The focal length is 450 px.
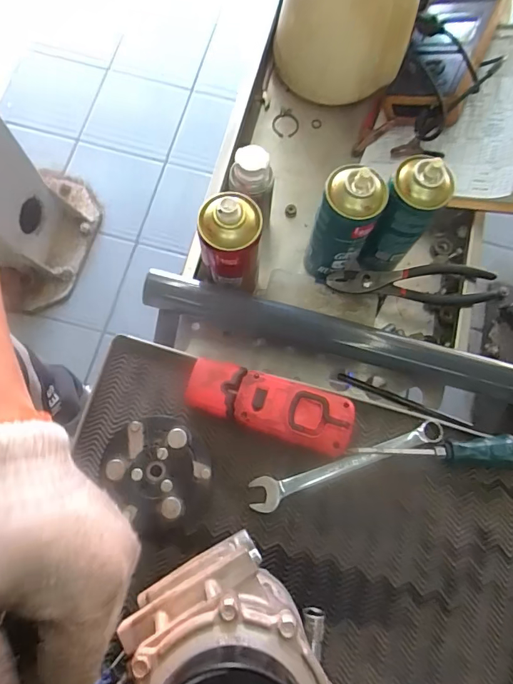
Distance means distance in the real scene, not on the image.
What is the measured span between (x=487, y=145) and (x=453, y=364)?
0.299 m

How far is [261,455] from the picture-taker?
43.4cm

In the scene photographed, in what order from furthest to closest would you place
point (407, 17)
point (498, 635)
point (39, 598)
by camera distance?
point (407, 17), point (498, 635), point (39, 598)

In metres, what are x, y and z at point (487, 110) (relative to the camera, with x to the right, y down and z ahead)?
(0.305, -0.306, 0.593)

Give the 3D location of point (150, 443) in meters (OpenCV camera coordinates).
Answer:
(-0.100, 0.096, 0.424)

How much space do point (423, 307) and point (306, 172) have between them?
0.249 meters

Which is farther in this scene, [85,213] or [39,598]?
[85,213]

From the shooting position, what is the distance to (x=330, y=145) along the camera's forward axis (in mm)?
637

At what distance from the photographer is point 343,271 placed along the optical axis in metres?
0.550

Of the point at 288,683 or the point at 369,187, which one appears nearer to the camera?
the point at 288,683

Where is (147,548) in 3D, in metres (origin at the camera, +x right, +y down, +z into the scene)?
(-0.101, 0.193, 0.420)

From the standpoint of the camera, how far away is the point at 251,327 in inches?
20.67

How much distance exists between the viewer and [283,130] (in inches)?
25.66

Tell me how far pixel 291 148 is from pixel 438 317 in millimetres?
317

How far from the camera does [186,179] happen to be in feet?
4.863

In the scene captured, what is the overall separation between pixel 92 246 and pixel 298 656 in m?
1.314

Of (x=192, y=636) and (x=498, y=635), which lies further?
(x=498, y=635)

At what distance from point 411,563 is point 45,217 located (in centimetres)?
124.4

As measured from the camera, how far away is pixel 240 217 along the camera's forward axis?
41.9 cm

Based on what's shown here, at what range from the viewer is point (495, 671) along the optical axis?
0.400 m

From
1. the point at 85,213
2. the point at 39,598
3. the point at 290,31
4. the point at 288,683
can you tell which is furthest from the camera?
the point at 85,213

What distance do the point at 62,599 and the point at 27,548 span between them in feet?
0.088

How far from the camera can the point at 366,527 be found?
1.388ft
